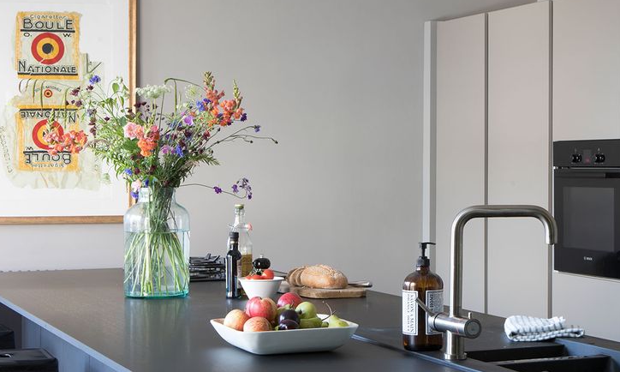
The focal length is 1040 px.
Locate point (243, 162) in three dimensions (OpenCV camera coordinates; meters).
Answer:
(-0.34, -0.12, 5.50)

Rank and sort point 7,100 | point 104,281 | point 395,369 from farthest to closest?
point 7,100
point 104,281
point 395,369

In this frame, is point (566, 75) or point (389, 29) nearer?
point (566, 75)

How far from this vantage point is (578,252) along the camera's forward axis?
4.56m

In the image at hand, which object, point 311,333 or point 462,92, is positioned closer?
point 311,333

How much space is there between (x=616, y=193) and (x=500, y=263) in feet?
2.91

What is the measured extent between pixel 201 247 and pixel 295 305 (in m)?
3.01

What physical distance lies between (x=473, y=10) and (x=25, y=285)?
2897mm

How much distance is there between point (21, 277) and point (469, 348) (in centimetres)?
241

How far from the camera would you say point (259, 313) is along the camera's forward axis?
7.72 ft

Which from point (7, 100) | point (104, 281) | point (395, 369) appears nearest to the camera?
point (395, 369)

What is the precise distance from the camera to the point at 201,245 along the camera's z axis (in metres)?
5.47

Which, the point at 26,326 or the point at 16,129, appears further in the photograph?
the point at 16,129

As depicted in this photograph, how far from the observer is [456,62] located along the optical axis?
537 cm

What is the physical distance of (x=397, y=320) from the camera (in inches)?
111

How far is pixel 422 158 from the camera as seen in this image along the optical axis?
18.5 ft

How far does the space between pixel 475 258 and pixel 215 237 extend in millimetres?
1351

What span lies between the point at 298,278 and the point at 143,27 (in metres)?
2.33

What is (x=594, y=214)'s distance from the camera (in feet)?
14.5

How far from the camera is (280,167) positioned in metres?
5.52

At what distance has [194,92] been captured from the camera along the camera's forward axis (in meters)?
3.27

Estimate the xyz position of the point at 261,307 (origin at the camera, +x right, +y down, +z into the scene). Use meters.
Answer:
(-0.11, 0.27, 2.37)

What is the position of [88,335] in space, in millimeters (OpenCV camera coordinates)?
(-534, 362, 2608)
